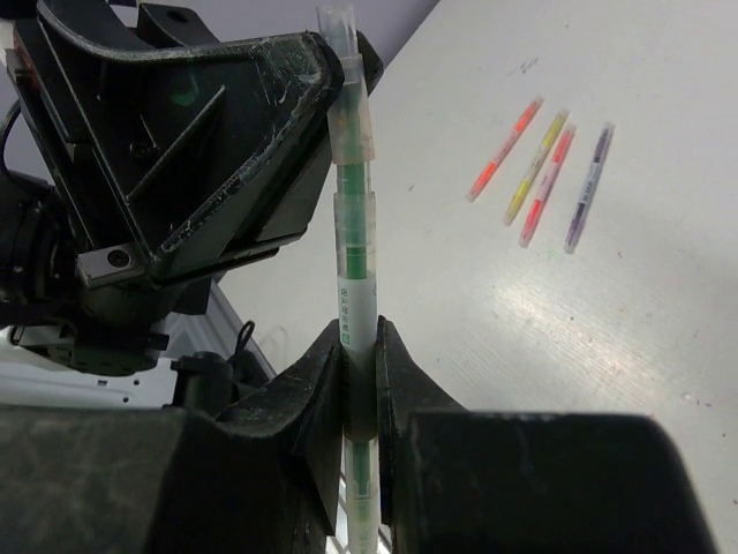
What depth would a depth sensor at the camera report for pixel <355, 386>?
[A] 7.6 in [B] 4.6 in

B

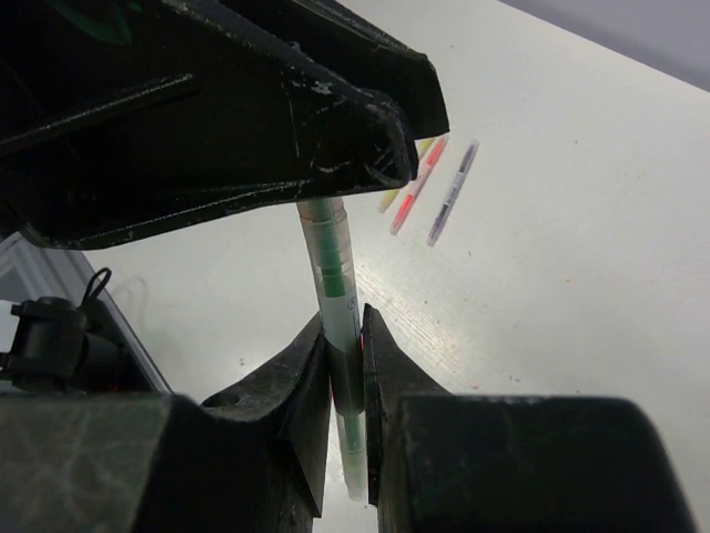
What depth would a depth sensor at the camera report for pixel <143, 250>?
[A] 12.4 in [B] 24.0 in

B

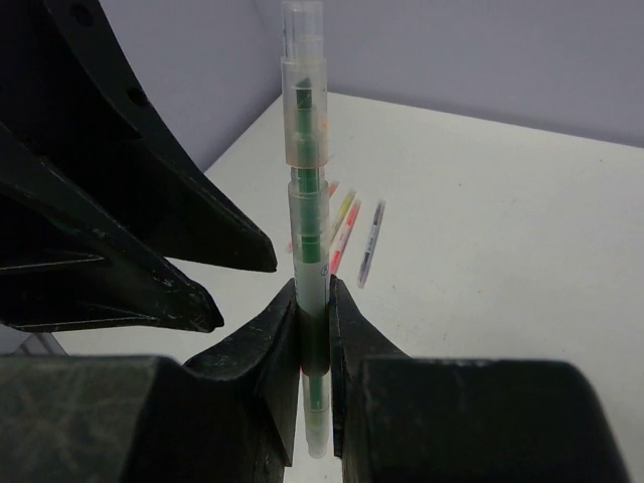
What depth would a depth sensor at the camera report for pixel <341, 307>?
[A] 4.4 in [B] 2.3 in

A

